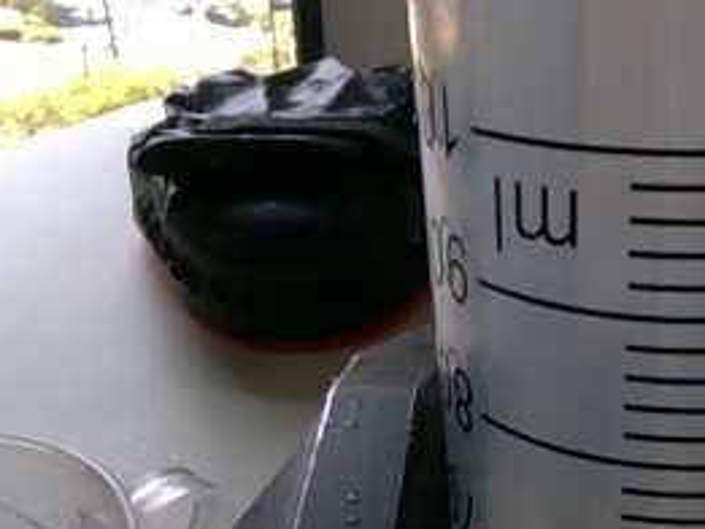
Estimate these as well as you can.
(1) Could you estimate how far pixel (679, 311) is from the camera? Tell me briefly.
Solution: I'd say 5.9 cm.
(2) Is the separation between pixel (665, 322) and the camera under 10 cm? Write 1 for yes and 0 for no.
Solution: 1
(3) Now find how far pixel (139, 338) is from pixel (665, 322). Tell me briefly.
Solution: Somewhere around 44.9 cm.
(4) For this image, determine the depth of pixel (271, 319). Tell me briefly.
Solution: Roughly 46.1 cm.
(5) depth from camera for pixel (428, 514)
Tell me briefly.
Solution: It's about 7.0 cm away.
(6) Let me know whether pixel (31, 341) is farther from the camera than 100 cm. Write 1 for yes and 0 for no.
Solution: 0
